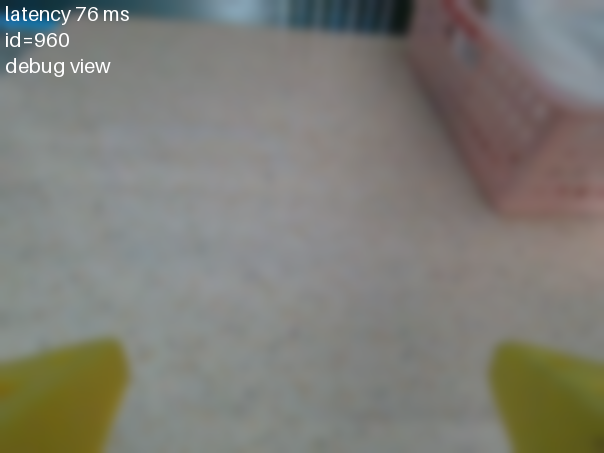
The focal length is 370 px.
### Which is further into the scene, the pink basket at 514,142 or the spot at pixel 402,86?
spot at pixel 402,86

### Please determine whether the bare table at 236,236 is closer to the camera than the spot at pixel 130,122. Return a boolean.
true

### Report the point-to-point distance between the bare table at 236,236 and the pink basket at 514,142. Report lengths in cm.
16.9

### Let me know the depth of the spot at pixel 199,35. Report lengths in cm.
36.8

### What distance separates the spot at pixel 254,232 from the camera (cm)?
21.0

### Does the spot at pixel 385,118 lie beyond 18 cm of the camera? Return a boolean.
true

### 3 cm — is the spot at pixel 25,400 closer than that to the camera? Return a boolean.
false

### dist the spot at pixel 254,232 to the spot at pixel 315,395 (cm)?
9.3

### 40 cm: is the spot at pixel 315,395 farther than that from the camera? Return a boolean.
false

